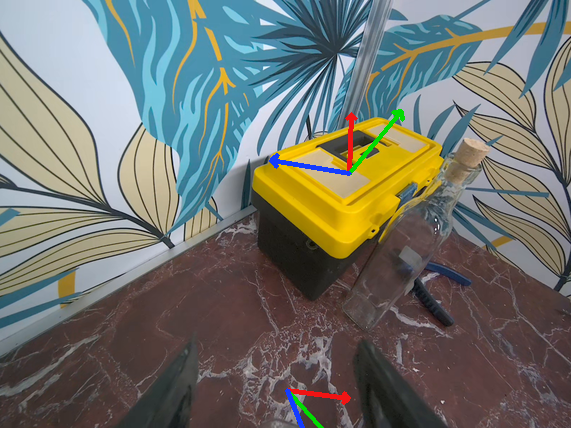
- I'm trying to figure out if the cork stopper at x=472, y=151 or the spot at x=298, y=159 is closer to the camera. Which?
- The cork stopper at x=472, y=151.
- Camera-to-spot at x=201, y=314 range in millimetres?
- 347 mm.
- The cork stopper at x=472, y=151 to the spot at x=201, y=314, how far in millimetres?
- 367 mm.
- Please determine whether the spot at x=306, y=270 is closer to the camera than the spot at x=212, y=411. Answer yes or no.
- No.
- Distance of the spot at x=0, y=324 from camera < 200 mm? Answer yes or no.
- No.
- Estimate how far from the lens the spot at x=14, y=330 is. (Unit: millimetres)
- 301 mm.
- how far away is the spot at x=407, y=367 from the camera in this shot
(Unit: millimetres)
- 345 mm.
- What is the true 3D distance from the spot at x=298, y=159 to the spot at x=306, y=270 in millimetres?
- 152 mm.
